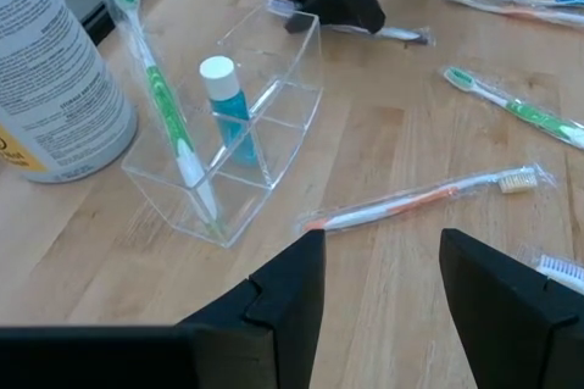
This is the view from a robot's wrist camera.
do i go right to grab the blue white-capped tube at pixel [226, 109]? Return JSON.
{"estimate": false}
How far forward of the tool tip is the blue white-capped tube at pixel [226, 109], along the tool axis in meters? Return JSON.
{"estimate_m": 0.172}
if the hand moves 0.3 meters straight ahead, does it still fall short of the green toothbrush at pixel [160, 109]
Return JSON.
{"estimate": false}
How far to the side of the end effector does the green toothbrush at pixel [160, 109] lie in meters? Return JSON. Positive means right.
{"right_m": -0.131}
